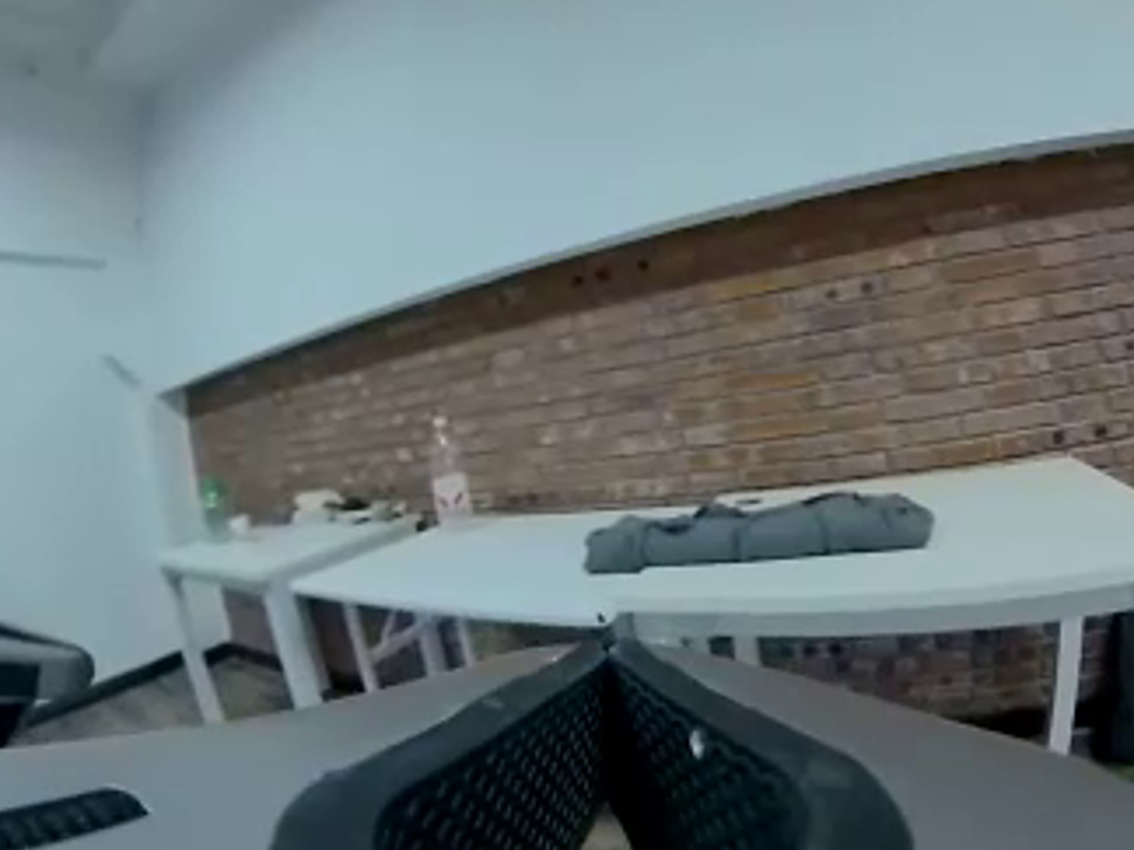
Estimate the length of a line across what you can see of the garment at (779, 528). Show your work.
True size ~ 54.7 cm
Edge pixels: (584, 545), (933, 515)
Size in pixels = sqrt((933 - 584)**2 + (545 - 515)**2) = 350 px
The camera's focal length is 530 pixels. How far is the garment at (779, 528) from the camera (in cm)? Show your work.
Depth = focal length * true size / size in pixels = 530 * 54.7 / 350 = 82.8 cm
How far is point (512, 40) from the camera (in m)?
1.325
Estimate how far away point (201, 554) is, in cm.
140.5
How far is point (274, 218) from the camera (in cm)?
176.1
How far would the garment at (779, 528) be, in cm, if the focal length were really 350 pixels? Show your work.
Depth = focal length * true size / size in pixels = 350 * 54.7 / 350 = 54.7 cm
